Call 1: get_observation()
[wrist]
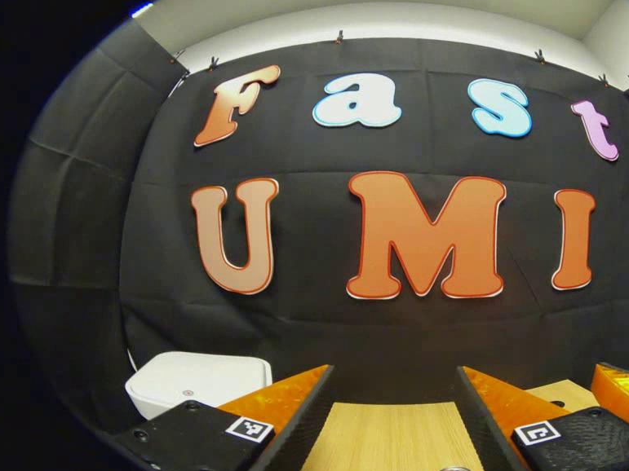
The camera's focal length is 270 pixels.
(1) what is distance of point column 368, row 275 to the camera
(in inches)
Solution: 23.0
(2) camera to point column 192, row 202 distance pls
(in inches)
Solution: 30.4
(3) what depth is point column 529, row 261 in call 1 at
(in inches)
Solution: 17.9
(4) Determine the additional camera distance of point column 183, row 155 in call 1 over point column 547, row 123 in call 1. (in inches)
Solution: 14.7
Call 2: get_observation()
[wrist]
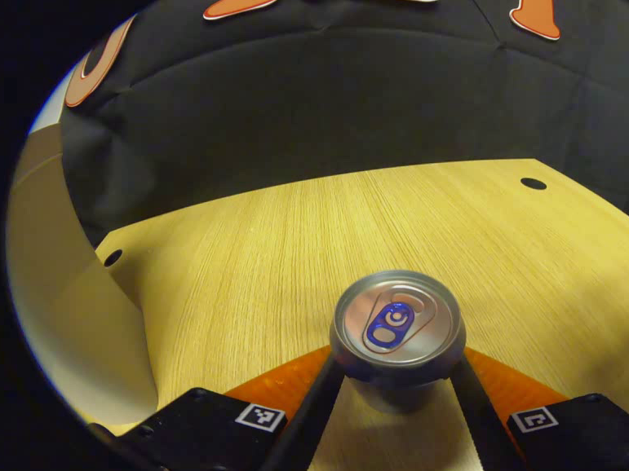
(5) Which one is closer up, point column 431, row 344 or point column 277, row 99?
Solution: point column 431, row 344
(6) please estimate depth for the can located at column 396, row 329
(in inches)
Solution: 4.0
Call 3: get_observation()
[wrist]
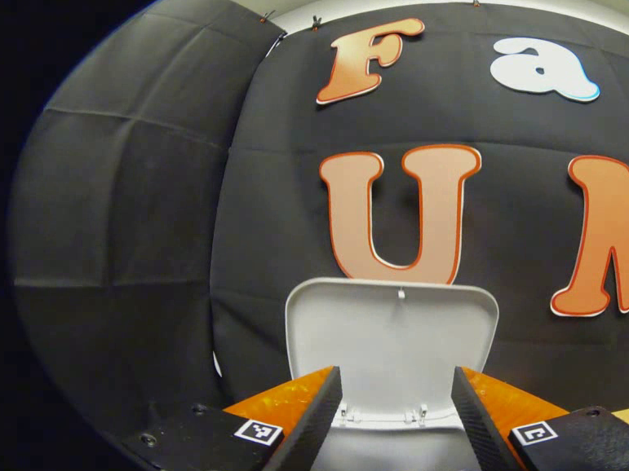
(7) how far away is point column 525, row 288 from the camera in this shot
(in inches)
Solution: 13.0
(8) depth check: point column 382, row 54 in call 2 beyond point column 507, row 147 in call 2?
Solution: no
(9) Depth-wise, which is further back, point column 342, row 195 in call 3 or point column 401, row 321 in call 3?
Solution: point column 342, row 195 in call 3
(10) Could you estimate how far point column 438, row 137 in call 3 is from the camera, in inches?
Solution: 17.0
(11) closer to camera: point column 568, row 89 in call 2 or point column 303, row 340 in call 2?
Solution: point column 303, row 340 in call 2
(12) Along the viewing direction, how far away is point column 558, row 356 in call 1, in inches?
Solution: 15.9
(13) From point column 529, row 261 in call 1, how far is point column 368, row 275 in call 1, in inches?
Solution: 15.6
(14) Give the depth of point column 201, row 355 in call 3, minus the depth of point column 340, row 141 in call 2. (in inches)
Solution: 9.1
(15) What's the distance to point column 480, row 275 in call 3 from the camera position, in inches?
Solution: 15.1
